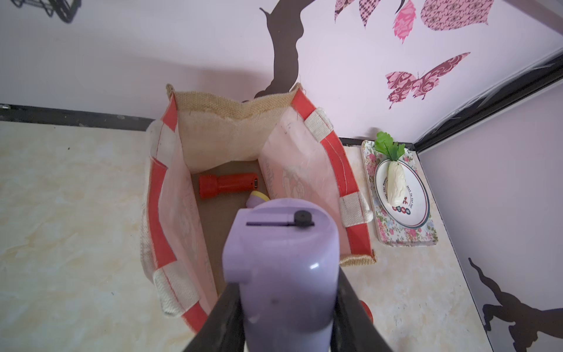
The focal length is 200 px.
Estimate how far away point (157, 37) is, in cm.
30.6
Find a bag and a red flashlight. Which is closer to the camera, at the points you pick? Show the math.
Bag: at (212, 135), depth ≈ 28.4 cm
Red flashlight: at (239, 182), depth ≈ 40.7 cm
Depths: 28.4 < 40.7
Closer to the camera: bag
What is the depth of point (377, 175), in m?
0.577
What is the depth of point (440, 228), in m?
0.618
